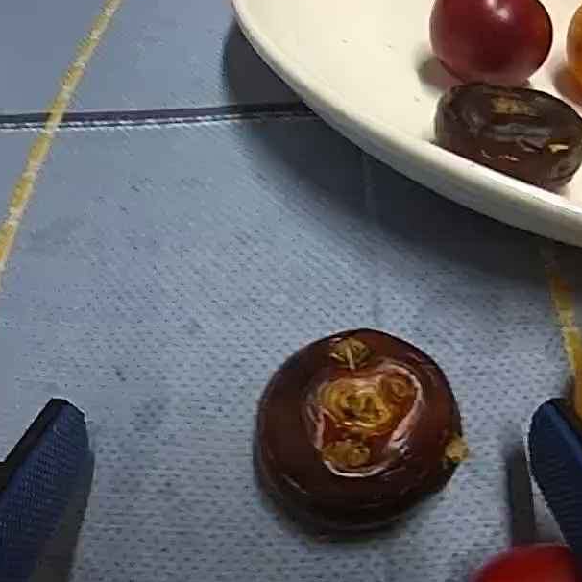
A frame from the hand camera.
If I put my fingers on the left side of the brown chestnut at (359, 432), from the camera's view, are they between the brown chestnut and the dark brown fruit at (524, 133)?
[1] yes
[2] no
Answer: [2] no
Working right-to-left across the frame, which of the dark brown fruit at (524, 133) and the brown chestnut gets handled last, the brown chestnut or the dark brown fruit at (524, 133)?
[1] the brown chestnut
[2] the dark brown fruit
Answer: [1] the brown chestnut
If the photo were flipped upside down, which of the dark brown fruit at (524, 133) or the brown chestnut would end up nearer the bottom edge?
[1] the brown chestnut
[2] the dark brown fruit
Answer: [2] the dark brown fruit
